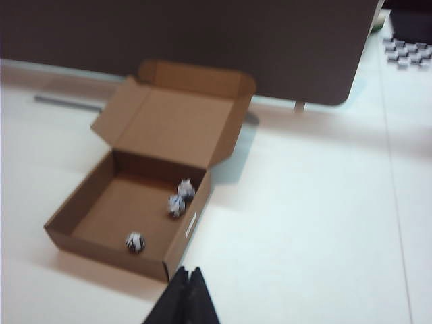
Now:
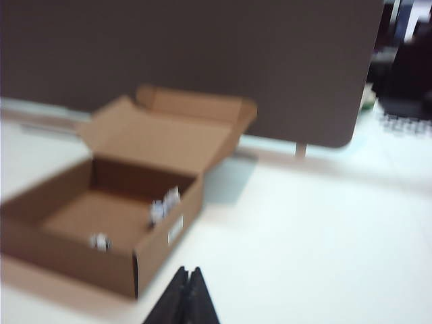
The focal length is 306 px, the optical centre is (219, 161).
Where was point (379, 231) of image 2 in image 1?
[358, 201]
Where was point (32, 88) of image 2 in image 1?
[32, 51]
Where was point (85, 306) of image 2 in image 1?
[134, 289]
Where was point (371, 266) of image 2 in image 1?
[345, 239]
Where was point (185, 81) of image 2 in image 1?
[183, 44]
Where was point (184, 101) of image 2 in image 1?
[185, 74]
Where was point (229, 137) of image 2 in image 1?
[231, 118]
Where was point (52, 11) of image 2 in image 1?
out of view
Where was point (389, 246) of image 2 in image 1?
[363, 218]
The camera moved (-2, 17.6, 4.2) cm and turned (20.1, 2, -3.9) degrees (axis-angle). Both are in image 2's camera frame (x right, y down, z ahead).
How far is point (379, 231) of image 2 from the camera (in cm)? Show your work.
In image 1: (358, 201)
Lens distortion: small
With the camera's turn undone = (358, 201) rotated by (-20.1, -2, 3.9) degrees = (354, 330)
Disparity in y = 330 - 231 = 99 px
Pixels from centre = 330 - 161 = 169 px
Depth = (focal length * move down - pixels from centre * move ahead) / disparity = (306 * 17.6 - 169 * 4.2) / 99 = (5385.6 - 709.8) / 99 = 4675.8 / 99 = 47.2 cm
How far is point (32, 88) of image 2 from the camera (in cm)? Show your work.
In image 1: (32, 51)
Lens distortion: small
With the camera's turn undone = (32, 51) rotated by (-20.1, -2, 3.9) degrees = (34, 150)
Disparity in y = 150 - 88 = 62 px
Pixels from centre = 150 - 161 = -11 px
Depth = (focal length * move down - pixels from centre * move ahead) / disparity = (306 * 17.6 - (-11) * 4.2) / 62 = (5385.6 - (-46.2)) / 62 = 5431.8 / 62 = 87.6 cm
